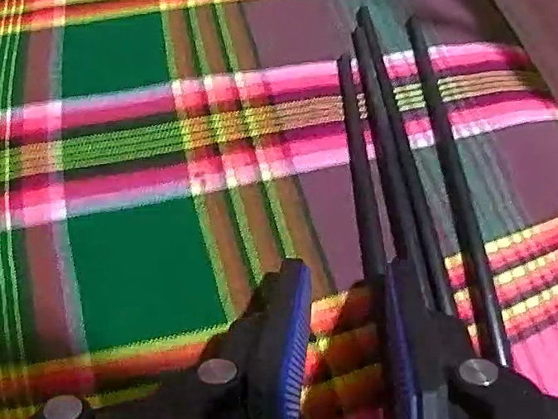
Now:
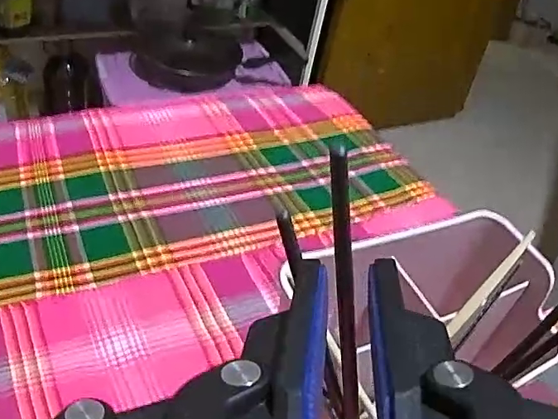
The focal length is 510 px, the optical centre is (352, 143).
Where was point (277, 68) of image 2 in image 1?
out of view
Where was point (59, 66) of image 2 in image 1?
out of view
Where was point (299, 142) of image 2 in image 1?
out of view
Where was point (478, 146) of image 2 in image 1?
out of view
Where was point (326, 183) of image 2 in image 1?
out of view
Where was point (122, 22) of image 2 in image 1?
out of view
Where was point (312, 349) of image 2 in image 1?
on the gripper
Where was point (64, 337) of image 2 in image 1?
out of view
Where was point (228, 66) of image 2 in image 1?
out of view
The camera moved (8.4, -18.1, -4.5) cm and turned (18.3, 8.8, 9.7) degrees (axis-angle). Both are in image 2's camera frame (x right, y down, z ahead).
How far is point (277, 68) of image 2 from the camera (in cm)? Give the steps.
Same point in image 1: out of view, so can't triangulate
Depth ≈ 150.8 cm
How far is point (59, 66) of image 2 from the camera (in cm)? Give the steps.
Same point in image 1: out of view, so can't triangulate
Depth ≈ 136.9 cm
